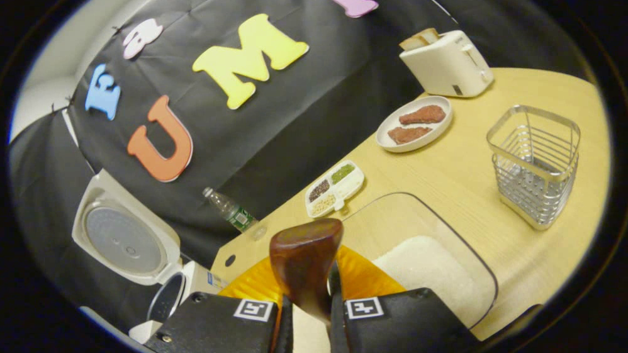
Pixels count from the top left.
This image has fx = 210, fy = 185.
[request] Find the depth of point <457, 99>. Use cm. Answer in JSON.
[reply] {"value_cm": 39.0}
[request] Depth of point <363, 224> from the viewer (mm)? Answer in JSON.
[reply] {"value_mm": 327}
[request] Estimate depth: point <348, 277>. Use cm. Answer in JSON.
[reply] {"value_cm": 9.4}
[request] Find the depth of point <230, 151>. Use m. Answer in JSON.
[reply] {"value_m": 0.642}
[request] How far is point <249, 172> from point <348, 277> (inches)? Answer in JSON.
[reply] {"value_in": 24.4}
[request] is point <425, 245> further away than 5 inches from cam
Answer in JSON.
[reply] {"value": true}
